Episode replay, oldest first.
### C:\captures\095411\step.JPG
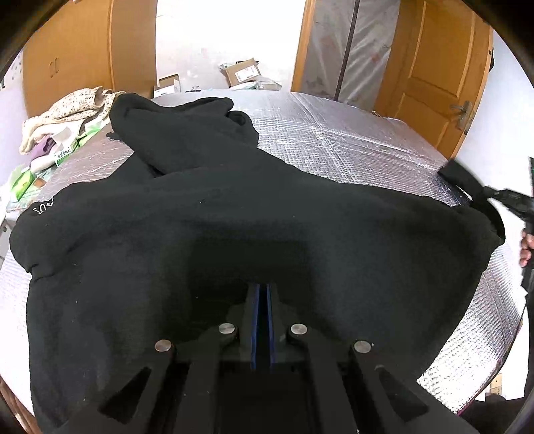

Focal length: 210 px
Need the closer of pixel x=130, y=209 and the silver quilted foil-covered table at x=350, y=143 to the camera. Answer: pixel x=130, y=209
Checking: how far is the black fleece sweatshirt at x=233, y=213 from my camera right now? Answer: ~15 centimetres
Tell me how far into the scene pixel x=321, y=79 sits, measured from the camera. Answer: ~127 centimetres
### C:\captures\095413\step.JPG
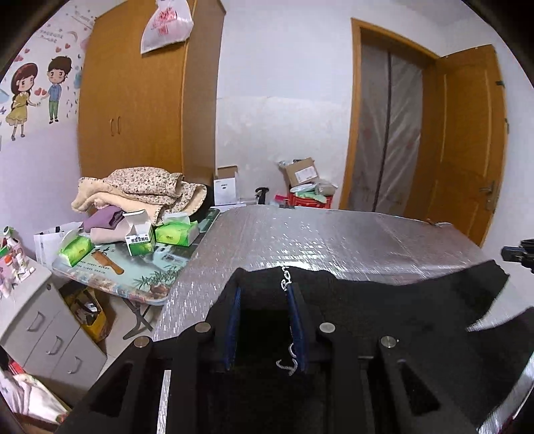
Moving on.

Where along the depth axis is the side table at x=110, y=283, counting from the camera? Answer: ~44 centimetres
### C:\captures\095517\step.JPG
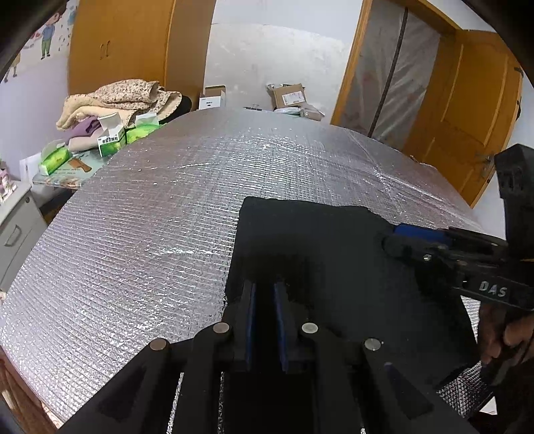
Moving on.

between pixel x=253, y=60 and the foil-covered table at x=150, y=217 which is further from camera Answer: pixel x=253, y=60
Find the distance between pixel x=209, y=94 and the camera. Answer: ~115 centimetres
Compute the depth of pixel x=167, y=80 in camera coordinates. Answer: ~71 centimetres
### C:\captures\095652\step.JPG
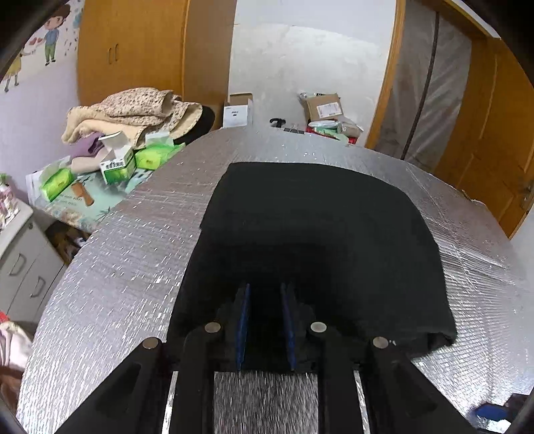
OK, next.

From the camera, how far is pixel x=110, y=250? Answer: ~16 centimetres
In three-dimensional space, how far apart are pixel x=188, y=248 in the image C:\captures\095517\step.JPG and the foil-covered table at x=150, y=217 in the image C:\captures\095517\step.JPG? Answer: ~6 centimetres
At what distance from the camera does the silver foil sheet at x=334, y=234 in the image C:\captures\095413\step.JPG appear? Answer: ~48 centimetres
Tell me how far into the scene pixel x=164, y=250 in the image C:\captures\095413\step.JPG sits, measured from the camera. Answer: ~61 centimetres
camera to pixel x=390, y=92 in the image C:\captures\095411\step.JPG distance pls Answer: ~111 centimetres
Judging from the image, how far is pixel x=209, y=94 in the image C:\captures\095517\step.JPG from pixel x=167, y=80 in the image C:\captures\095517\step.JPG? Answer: ~50 centimetres
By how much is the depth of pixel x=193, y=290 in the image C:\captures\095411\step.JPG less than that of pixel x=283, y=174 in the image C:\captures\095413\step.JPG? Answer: 128 centimetres
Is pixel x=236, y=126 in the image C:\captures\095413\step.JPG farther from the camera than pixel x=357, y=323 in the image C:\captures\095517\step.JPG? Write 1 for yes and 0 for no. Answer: 1
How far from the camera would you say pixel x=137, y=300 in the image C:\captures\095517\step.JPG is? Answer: ~12 centimetres
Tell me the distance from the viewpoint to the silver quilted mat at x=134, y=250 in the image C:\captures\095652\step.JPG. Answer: ~16 centimetres
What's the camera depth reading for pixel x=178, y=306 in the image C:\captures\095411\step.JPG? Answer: ~11 centimetres
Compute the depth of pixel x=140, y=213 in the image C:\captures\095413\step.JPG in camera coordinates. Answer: ~56 centimetres
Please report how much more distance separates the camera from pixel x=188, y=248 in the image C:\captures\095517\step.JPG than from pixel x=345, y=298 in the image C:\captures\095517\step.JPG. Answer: ~3 centimetres
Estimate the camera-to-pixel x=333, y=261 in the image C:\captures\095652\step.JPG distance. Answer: ~15 centimetres
